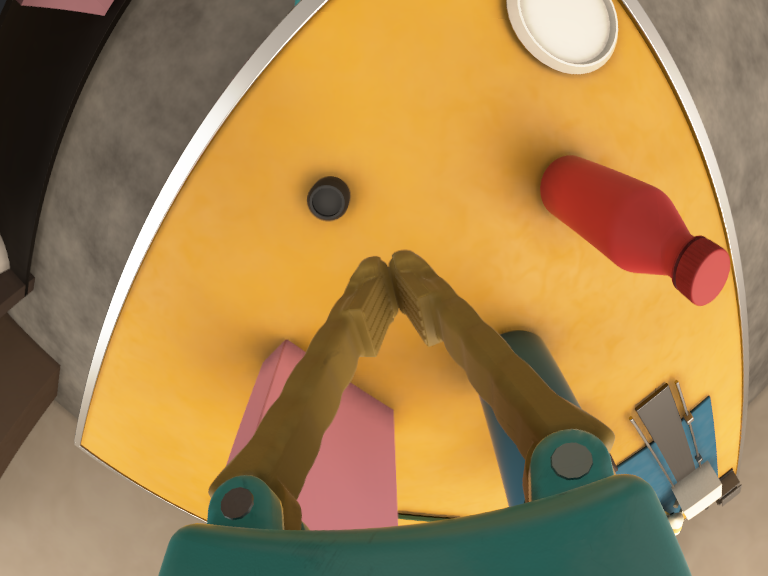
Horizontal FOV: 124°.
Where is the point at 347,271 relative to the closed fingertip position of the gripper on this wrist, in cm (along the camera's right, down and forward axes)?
(-3.8, -1.2, 14.8)

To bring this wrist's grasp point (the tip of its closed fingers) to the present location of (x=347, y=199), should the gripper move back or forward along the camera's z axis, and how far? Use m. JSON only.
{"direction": "forward", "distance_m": 0.095}

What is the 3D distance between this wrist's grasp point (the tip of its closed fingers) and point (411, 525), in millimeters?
132

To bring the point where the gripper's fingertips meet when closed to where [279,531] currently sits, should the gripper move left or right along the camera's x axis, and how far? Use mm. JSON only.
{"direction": "left", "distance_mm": 25}

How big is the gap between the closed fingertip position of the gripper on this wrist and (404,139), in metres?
0.15

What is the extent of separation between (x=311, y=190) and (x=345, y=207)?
0.099ft

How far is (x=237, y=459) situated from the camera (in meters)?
0.08

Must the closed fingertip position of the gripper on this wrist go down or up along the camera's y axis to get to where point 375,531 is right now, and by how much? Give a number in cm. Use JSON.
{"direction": "down", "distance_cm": 4.6}

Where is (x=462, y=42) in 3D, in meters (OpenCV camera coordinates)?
(0.062, -0.192, 0.227)

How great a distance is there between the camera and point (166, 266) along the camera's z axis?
31.8cm

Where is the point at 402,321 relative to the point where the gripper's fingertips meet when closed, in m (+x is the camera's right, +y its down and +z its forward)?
(0.014, 0.037, 0.175)

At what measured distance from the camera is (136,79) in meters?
0.81

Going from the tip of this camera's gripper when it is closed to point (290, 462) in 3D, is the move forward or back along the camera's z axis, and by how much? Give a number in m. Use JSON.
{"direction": "back", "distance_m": 0.086}

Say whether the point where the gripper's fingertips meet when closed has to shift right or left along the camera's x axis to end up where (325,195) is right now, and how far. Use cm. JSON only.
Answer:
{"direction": "left", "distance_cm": 5.1}

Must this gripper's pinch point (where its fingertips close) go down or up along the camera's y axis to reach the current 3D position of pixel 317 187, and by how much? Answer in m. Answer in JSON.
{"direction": "up", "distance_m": 0.075}

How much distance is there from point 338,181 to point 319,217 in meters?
0.03

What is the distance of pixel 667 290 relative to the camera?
0.34m

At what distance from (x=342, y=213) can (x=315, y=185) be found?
1.23 inches

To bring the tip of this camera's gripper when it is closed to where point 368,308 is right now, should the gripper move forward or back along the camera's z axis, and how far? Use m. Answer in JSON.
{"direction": "back", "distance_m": 0.035}

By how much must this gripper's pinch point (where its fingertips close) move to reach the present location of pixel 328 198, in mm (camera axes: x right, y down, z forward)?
(-49, -68, 96)
